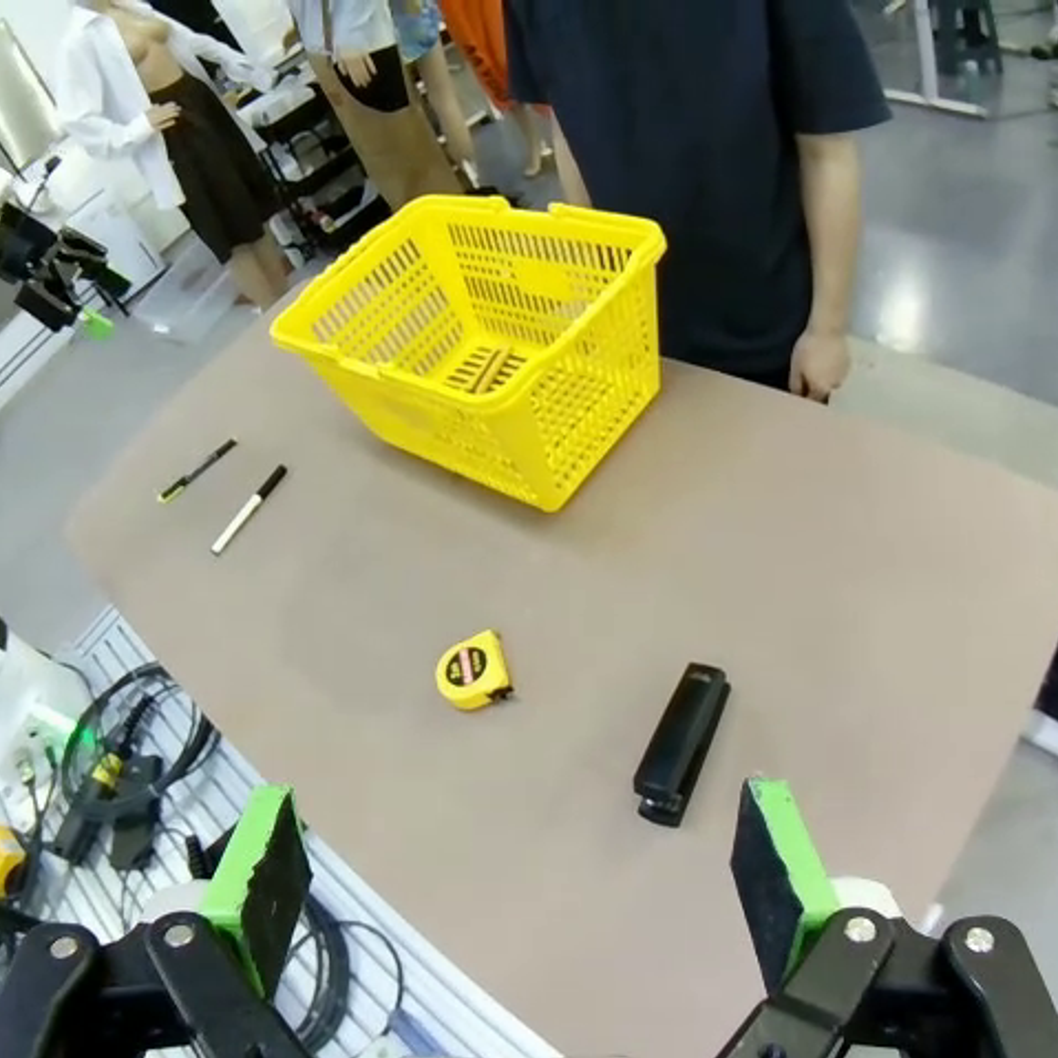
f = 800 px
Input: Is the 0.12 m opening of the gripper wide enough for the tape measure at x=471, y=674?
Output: Yes.
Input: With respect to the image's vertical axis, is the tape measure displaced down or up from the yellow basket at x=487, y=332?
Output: Down.
